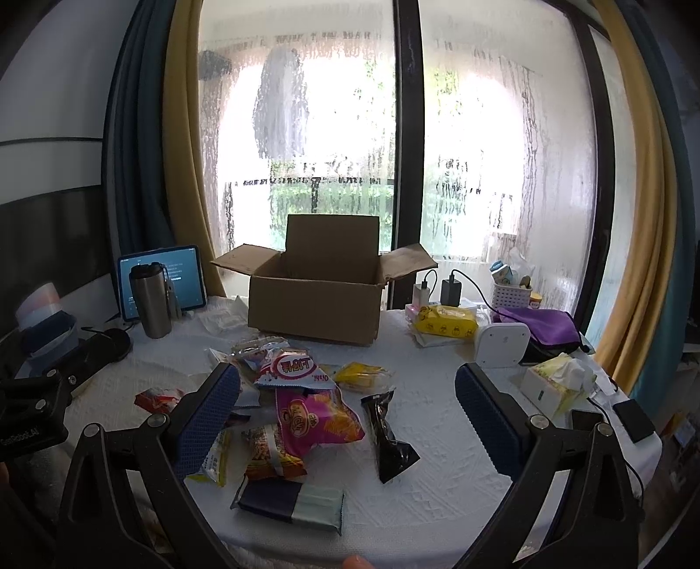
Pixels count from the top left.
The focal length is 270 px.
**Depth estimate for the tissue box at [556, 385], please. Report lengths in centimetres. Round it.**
30 centimetres

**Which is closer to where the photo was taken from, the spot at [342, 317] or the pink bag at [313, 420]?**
the pink bag at [313, 420]

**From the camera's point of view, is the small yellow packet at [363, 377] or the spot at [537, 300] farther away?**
the spot at [537, 300]

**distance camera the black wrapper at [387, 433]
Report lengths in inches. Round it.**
11 inches

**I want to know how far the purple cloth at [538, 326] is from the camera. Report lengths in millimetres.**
467 millimetres

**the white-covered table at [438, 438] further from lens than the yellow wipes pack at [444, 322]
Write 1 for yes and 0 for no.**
0

